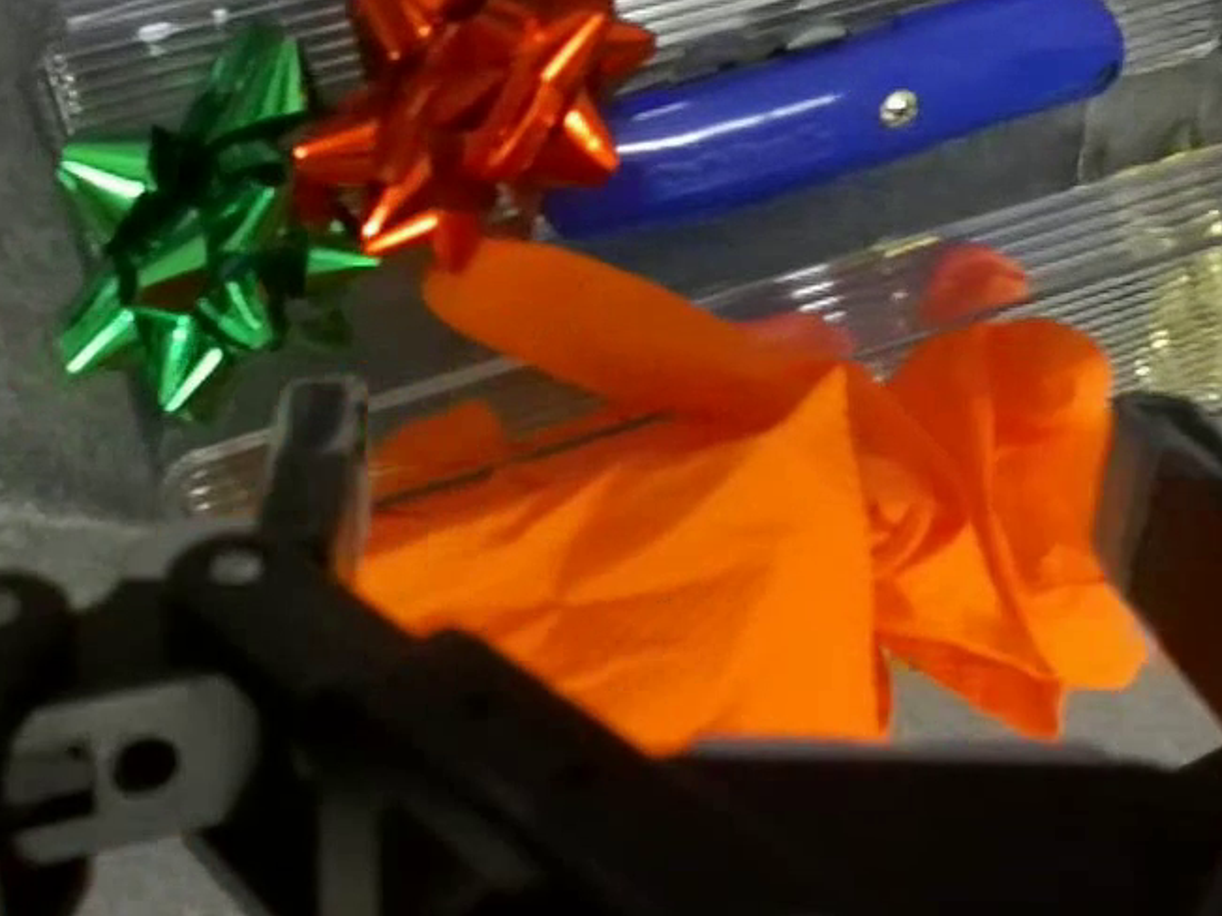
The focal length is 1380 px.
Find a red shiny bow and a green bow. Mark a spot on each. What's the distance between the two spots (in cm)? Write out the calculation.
Red shiny bow: at (479, 87), depth ~ 21.7 cm
Green bow: at (205, 222), depth ~ 21.2 cm
Difference across the image ~ 4.7 cm
Depth difference = 21.7 - 21.2 = 0.5 cm
Distance = sqrt(difference across the image**2 + depth difference**2) = sqrt(4.7**2 + 0.5**2) = 4.7 cm
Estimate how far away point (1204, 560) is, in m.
0.139
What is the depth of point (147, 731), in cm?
11.2
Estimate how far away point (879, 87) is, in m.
0.266
